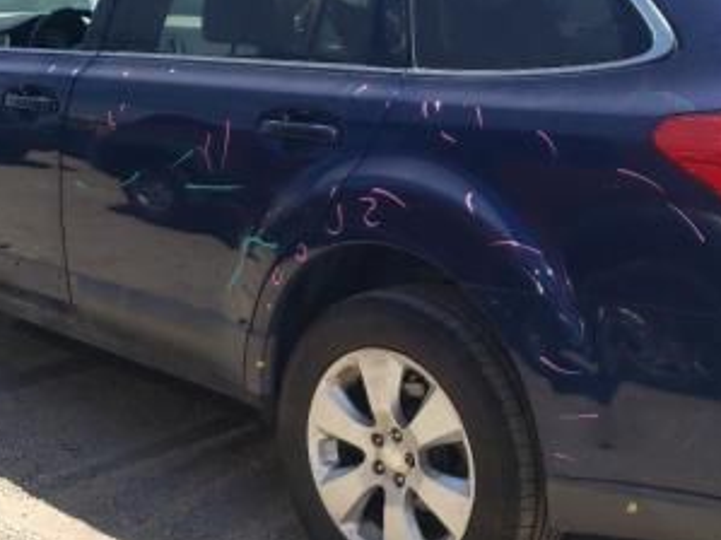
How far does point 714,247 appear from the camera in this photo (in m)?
2.39

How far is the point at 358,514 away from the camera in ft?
10.2

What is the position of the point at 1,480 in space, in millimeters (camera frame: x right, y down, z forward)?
(-1071, 630, 3784)

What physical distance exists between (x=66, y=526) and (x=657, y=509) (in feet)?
5.64

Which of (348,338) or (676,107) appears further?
(348,338)

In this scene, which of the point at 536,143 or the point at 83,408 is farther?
the point at 83,408

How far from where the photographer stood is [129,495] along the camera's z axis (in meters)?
3.71

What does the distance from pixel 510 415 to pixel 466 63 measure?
821 mm

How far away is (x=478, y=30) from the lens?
2895mm

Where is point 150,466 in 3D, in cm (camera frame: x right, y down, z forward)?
(-65, 61, 392)

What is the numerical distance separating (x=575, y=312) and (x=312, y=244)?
760 millimetres

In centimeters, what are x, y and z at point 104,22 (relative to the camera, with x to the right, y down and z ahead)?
(-78, -76, 384)

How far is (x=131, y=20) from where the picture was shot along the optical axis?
12.3 feet

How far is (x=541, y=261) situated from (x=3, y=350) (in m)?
2.99

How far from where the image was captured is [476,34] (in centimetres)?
289

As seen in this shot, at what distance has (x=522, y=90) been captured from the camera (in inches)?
108

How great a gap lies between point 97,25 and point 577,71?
1.78 meters

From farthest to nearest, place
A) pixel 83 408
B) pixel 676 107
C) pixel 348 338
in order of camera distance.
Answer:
1. pixel 83 408
2. pixel 348 338
3. pixel 676 107

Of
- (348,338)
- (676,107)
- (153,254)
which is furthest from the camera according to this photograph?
(153,254)

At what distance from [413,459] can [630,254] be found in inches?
29.9

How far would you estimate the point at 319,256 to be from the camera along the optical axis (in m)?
3.06

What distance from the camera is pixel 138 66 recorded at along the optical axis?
3639 millimetres

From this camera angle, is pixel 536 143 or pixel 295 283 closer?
pixel 536 143
